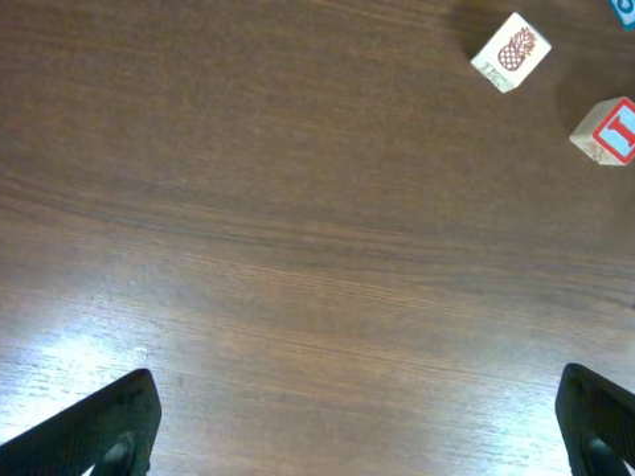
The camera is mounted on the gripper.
To be level with the pineapple block seen at (516, 48), the gripper must still advance 20.2 cm.
To grasp the pineapple block seen at (516, 48), the jaws have to slide right.
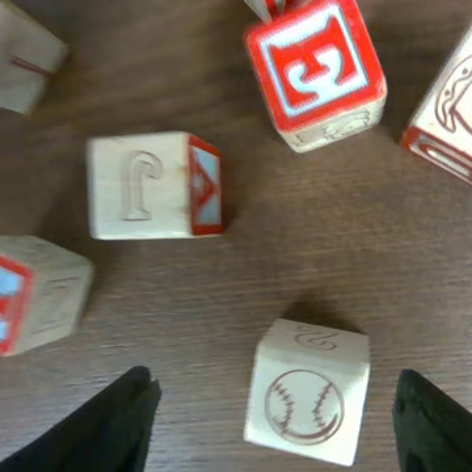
To be level with the baseball block seen at (308, 388), the gripper must still advance 1.5 cm.
To grasp the baseball block seen at (308, 388), the jaws have to slide right.
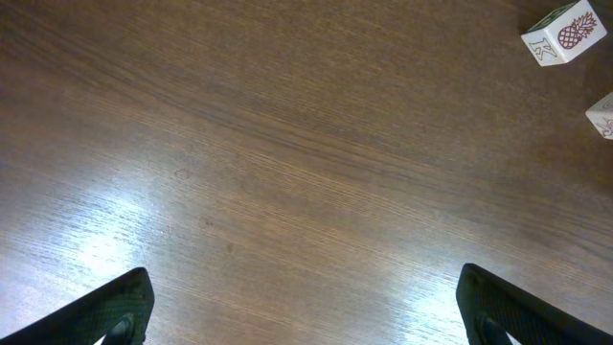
To be level with the pineapple block seen at (569, 30), the gripper must still advance 16.3 cm.
To grasp the pineapple block seen at (569, 30), the jaws have to slide right.
